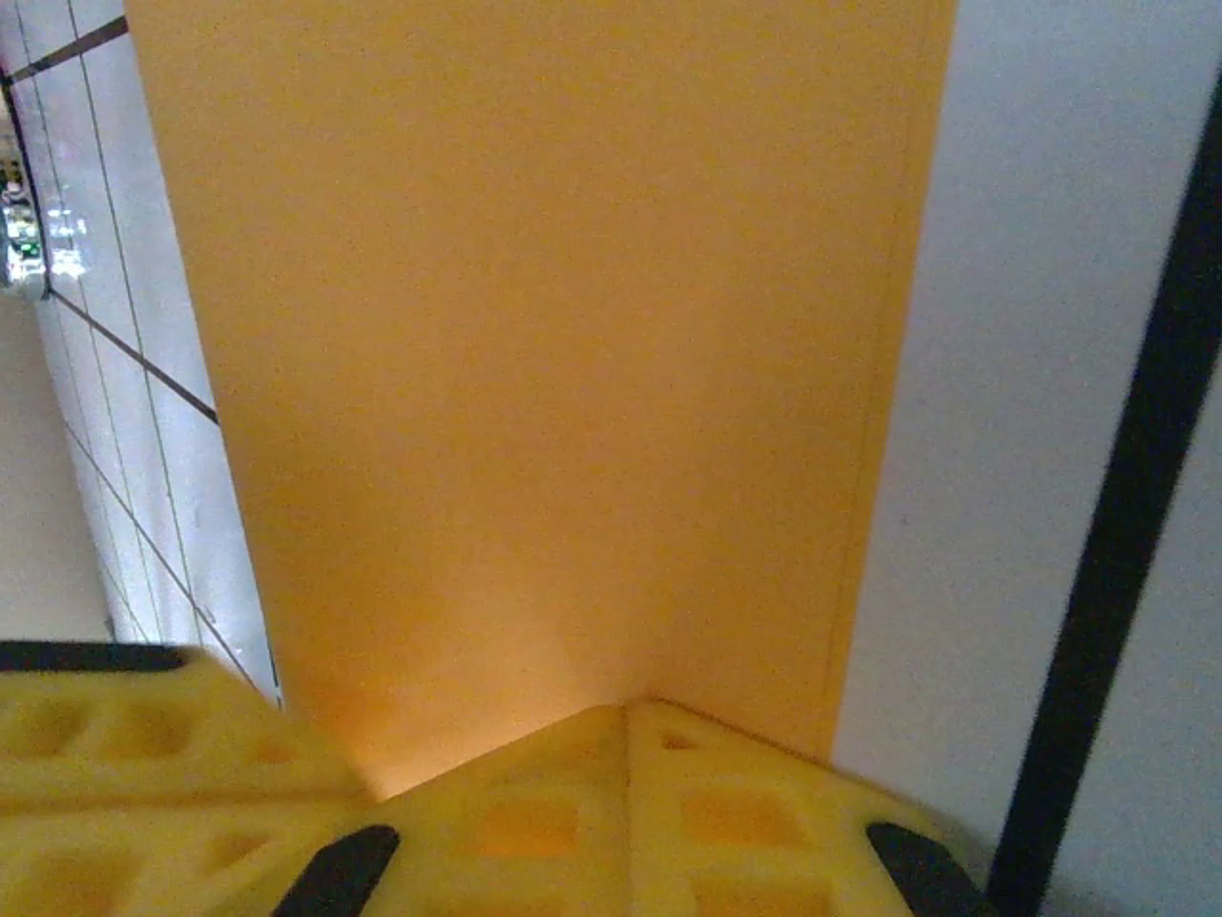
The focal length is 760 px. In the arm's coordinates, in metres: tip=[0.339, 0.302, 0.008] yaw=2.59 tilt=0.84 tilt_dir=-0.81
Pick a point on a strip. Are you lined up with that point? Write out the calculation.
Strip: at (1177, 358)
Where the gripper would land if lowered straight down: (642, 735)
Error right in the picture ≈ 0.048 m
Error up in the picture ≈ 0.051 m
Picture right, in the arm's axes = (cos(yaw), sin(yaw)) = (cos(2.59), sin(2.59)) = (-0.852, 0.524)
Picture up, in the arm's axes = (-sin(yaw), cos(yaw)) = (-0.524, -0.852)
Move = error right · picture right + error up · picture up = 0.048 · (-0.852, 0.524) + 0.051 · (-0.524, -0.852) = (-0.068, -0.018) m
Goal = tip + move = (0.339, 0.302) + (-0.068, -0.018) = (0.271, 0.284) m
Length of the move = √((-0.068)² + (-0.018)²) = 0.070 m
Lined up (within 0.02 m)? 0.070 ≥ 0.02, so no
